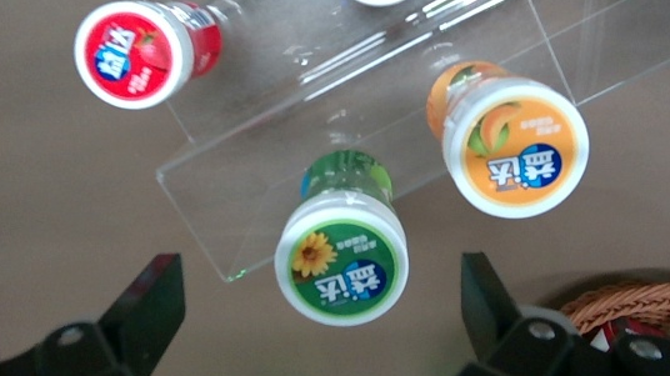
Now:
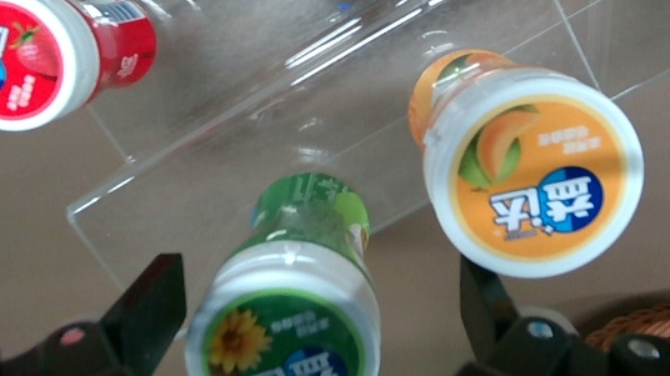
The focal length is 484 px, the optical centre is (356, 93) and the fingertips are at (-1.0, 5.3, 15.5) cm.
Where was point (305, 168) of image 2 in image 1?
[343, 146]
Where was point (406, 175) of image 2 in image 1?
[422, 154]
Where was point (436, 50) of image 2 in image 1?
[447, 60]
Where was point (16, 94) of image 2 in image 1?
[136, 81]
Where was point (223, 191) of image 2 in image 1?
[278, 162]
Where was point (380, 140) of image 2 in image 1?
[402, 127]
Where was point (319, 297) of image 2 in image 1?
[370, 226]
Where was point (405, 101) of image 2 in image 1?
[423, 98]
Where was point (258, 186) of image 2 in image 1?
[305, 160]
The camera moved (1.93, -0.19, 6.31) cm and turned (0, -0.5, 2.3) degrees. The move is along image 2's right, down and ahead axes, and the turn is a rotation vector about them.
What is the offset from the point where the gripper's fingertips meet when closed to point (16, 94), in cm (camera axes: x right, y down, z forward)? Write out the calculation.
Match in image 1: (136, 81)
Lens distortion: small
Corrected for the turn = (136, 81) rotated by (0, 0.5, -2.3) degrees = (141, 90)
Parallax in x = 141 - 16 = 125 px
Pixels from centre = 141 - 356 = -215 px
Depth = (focal length * move right - pixels from centre * move ahead) / parallax = (484 * 1.93 - (-215) * 6.31) / 125 = (934.12 - (-1356.65)) / 125 = 2290.77 / 125 = 18.3 cm
Right of the camera = (x - centre x) * depth / focal length = (16 - 356) * 18.3 / 484 = -12.9 cm
Down from the camera = (y - centre y) * depth / focal length = (94 - 93) * 18.3 / 484 = 0.0 cm
From the fingertips = (right, down, depth) - fingertips = (-12.9, 0.0, 18.3) - (-1.0, 5.3, 15.5) = (-11.9, -5.3, 2.8) cm
Between the fingers? no
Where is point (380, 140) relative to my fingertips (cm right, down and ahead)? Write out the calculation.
Match in image 1: (402, 127)
Lens distortion: small
Corrected for the turn = (402, 127) rotated by (0, 0.5, -2.3) degrees = (408, 125)
Parallax in x = 408 - 380 = 28 px
Pixels from centre = 408 - 356 = 52 px
Depth = (focal length * move right - pixels from centre * move ahead) / parallax = (484 * 1.93 - 52 * 6.31) / 28 = (934.12 - 328.12) / 28 = 606 / 28 = 21.6 cm
Right of the camera = (x - centre x) * depth / focal length = (380 - 356) * 21.6 / 484 = 1.1 cm
Down from the camera = (y - centre y) * depth / focal length = (140 - 93) * 21.6 / 484 = 2.1 cm
From the fingertips = (right, down, depth) - fingertips = (1.1, 2.1, 21.6) - (-1.0, 5.3, 15.5) = (2.1, -3.2, 6.1) cm
Between the fingers? no
